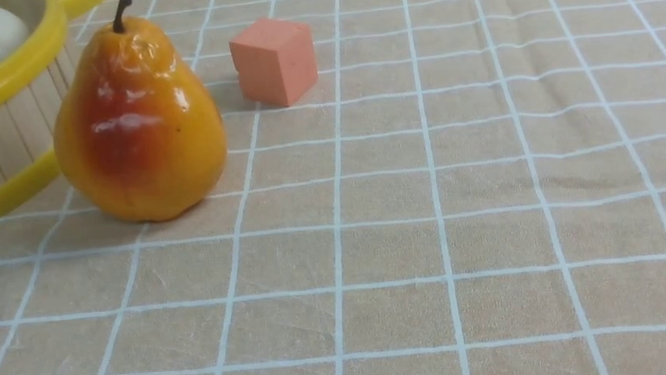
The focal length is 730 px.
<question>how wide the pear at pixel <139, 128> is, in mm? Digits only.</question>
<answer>82</answer>
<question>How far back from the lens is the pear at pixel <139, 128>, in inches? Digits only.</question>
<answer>12.9</answer>
